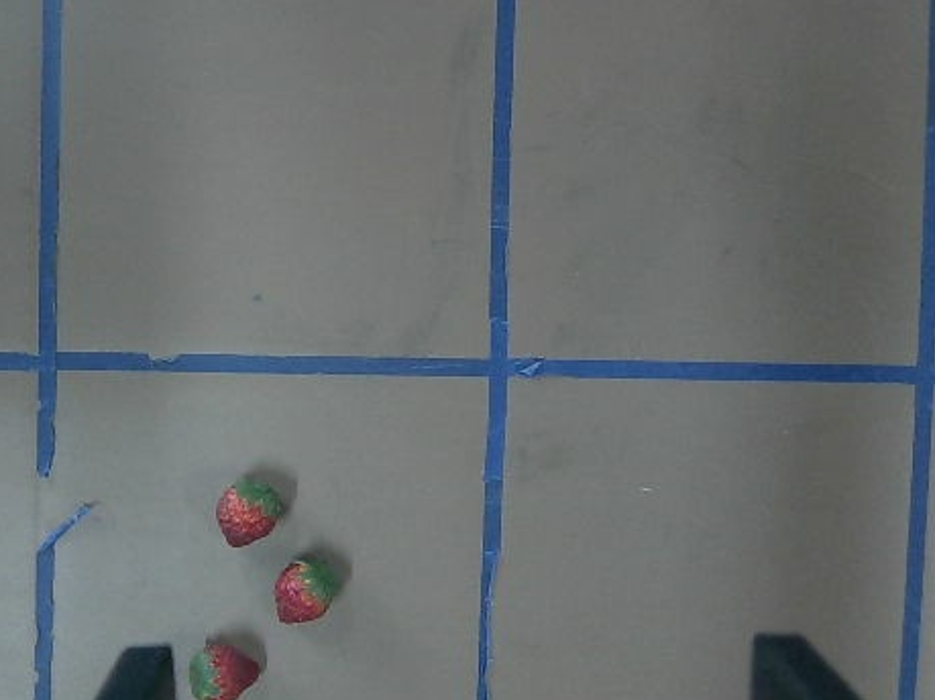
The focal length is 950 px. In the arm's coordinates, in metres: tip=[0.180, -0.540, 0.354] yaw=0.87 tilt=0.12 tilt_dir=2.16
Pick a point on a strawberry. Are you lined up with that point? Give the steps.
Strawberry: at (249, 507)
Going straight down, the gripper lands at: (395, 439)
Offset right in the image ≈ -0.076 m
Offset up in the image ≈ -0.030 m
Image right, in the arm's axes = (cos(yaw), sin(yaw)) = (cos(0.87), sin(0.87)) = (0.645, 0.764)
Image up, in the arm's axes = (-sin(yaw), cos(yaw)) = (-0.764, 0.645)
Move = offset right · image right + offset up · image up = -0.076 · (0.645, 0.764) + (-0.030) · (-0.764, 0.645) = (-0.026, -0.077) m
Target = tip + move = (0.180, -0.540) + (-0.026, -0.077) = (0.154, -0.617) m
Length of the move = √((-0.026)² + (-0.077)²) = 0.081 m
Lined up (within 0.02 m)? 0.081 ≥ 0.02, so no
